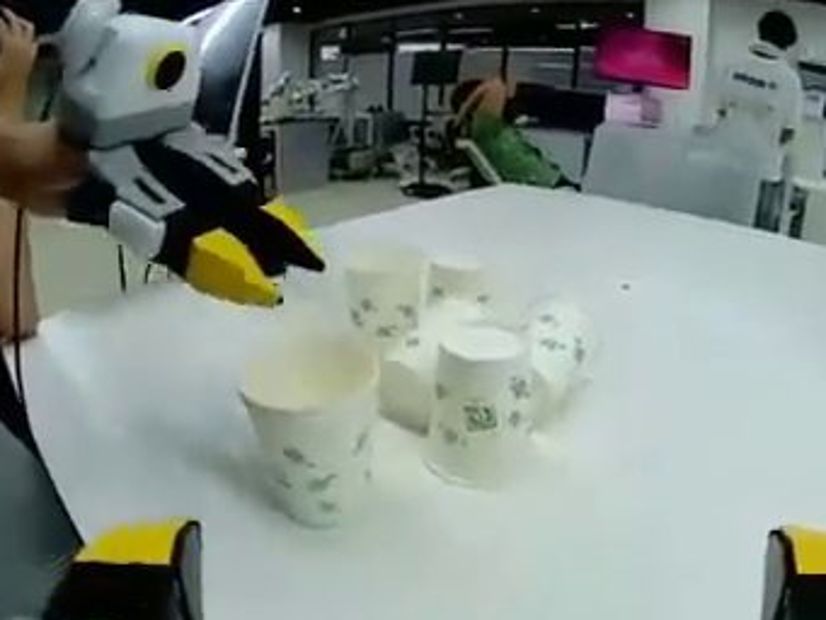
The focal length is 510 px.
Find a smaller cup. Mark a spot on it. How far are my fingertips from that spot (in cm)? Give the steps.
Where the fingertips would meet: at (521, 494), depth: about 12.8 cm
Smaller cup: at (560, 335), depth: about 36.8 cm
Forward = object depth - fingertip depth = 36.8 - 12.8 = 24.0 cm
Right of the fingertips: about 4.8 cm
Down from the fingertips: about -2.0 cm
Straight-line distance = sqrt(forward^2 + right^2 + down^2) = sqrt(24.0^2 + 4.8^2 + (-2.0)^2) = 24.6 cm
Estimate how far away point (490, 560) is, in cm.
24.1
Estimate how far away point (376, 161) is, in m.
5.058
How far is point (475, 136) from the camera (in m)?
2.175
